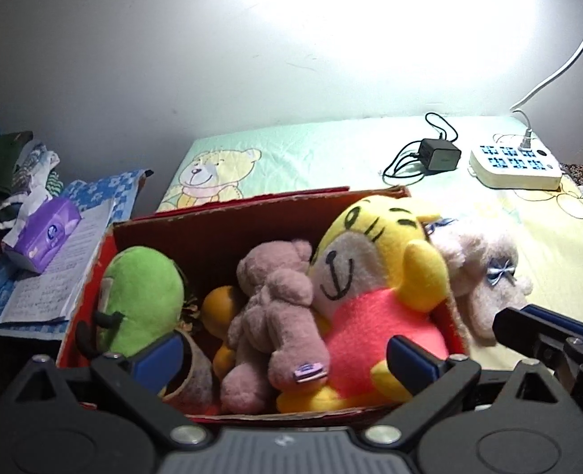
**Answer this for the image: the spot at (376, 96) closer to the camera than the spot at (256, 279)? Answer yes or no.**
No

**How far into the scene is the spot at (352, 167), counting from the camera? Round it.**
55 centimeters

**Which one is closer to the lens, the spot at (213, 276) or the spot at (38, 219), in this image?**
The spot at (213, 276)

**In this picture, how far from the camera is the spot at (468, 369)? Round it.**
8 centimeters

